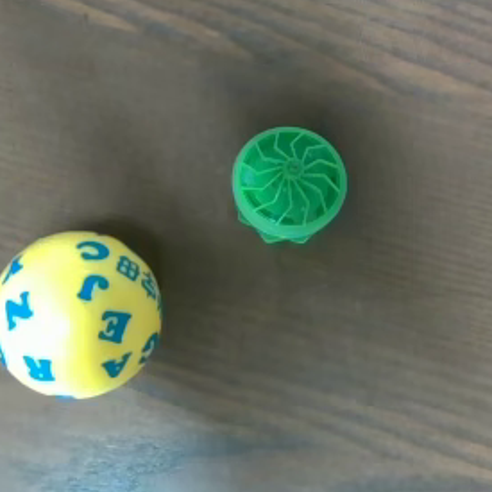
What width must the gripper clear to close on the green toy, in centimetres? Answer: 5.0 cm.
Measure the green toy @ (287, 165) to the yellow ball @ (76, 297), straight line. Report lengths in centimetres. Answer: 11.0 cm.
